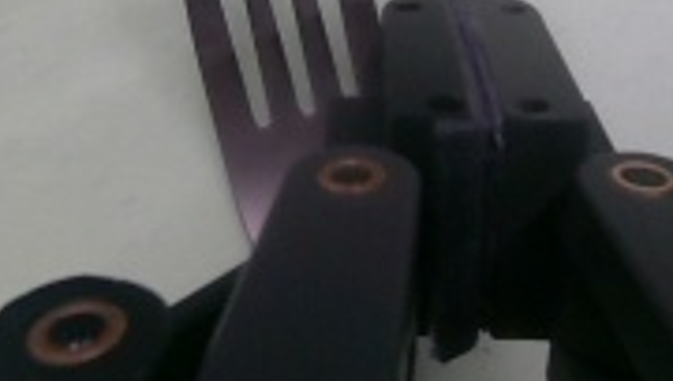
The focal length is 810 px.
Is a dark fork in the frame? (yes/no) Yes
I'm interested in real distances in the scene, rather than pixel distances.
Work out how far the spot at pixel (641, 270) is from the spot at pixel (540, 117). 19mm
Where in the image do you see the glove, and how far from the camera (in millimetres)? There isn't a glove in this view.
